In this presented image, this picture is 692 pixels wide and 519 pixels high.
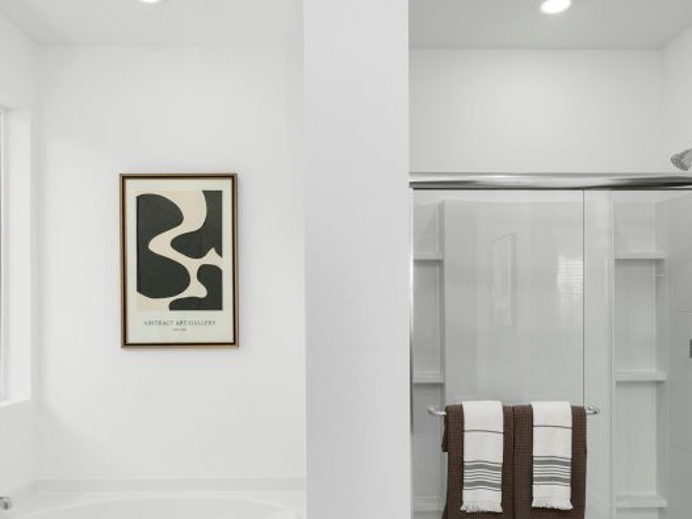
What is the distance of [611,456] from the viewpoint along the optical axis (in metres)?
1.91

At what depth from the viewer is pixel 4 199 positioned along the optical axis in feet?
8.57

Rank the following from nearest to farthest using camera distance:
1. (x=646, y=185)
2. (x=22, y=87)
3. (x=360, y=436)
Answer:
(x=360, y=436) < (x=646, y=185) < (x=22, y=87)

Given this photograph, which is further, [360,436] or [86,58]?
[86,58]

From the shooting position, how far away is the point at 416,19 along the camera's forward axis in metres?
2.57

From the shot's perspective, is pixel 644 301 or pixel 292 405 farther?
pixel 292 405

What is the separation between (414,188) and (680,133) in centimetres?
161

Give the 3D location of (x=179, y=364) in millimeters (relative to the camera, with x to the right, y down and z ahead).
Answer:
(-782, 499, 2632)

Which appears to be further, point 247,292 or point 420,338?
point 247,292

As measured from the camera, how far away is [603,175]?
1912 millimetres

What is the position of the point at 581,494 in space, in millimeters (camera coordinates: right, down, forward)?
(812, 812, 1857)

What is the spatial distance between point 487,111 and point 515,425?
64.7 inches

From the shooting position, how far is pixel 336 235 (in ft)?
5.37

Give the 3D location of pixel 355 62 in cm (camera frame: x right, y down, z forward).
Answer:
(3, -56, 166)

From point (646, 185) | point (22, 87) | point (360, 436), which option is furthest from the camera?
point (22, 87)

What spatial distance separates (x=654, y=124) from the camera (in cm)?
284

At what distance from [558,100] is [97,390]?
265 cm

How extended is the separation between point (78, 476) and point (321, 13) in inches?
89.8

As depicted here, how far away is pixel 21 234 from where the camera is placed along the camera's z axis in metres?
2.61

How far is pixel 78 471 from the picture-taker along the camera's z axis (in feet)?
8.51

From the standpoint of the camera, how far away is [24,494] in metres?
2.49

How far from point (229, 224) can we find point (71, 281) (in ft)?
2.58

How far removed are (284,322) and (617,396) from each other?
1.46 metres
